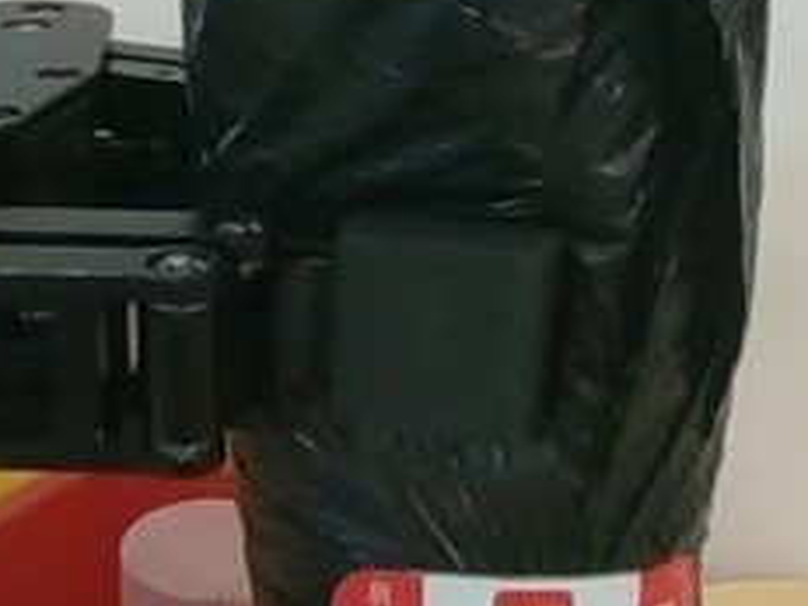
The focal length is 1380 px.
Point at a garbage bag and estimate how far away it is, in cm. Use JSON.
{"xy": [505, 22], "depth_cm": 10.2}
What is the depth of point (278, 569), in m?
0.130
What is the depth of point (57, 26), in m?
0.168
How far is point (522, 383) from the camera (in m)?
0.111
